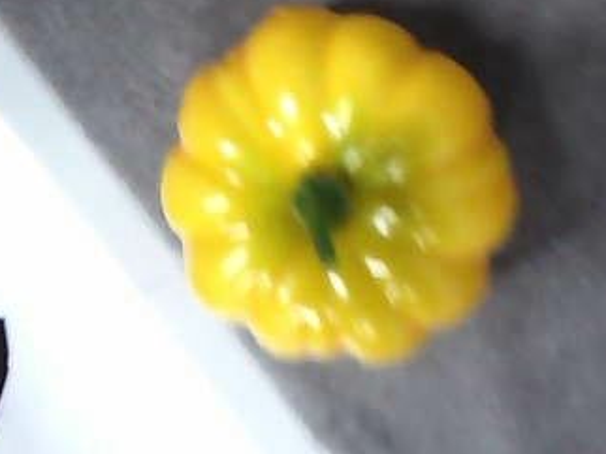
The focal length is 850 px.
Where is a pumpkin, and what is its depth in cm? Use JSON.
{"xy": [341, 183], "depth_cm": 17.7}
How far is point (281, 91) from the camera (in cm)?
18.0
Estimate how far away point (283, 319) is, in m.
0.180
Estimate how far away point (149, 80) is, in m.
0.237
